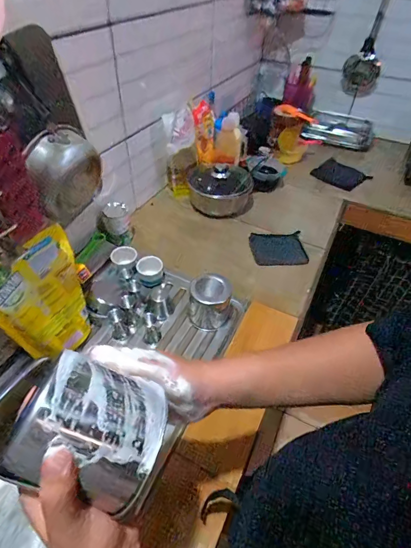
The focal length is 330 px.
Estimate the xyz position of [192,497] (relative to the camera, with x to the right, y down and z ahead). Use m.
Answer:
(-0.021, 0.351, 0.514)

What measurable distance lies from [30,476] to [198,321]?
1.825 feet

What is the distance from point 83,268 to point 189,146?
53.0cm

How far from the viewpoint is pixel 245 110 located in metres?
1.750

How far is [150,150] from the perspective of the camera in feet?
3.397

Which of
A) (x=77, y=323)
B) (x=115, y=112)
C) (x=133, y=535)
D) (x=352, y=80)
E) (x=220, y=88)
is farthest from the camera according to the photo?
(x=220, y=88)

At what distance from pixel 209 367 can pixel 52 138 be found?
0.517 m

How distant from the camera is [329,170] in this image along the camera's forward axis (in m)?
1.295

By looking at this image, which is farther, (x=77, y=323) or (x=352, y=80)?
(x=352, y=80)

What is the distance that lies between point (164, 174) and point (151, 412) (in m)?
0.987

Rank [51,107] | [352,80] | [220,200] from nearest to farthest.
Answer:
[51,107] < [220,200] < [352,80]

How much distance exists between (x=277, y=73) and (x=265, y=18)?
20.5 cm

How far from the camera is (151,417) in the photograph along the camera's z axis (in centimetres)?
25.3

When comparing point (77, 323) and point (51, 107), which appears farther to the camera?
point (77, 323)

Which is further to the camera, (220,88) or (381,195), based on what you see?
(220,88)

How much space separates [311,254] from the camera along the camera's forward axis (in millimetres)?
977

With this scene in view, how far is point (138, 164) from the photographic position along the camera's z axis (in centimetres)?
109.6

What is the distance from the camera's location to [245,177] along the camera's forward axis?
43.97 inches

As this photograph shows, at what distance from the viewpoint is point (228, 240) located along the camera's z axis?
1110mm

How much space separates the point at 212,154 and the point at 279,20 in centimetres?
66.4

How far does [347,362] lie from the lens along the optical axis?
0.367 meters

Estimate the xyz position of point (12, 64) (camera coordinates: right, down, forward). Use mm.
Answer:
(-323, -350, 547)

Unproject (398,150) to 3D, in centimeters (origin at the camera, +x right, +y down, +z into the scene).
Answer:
(87.3, -55.7, 147.6)
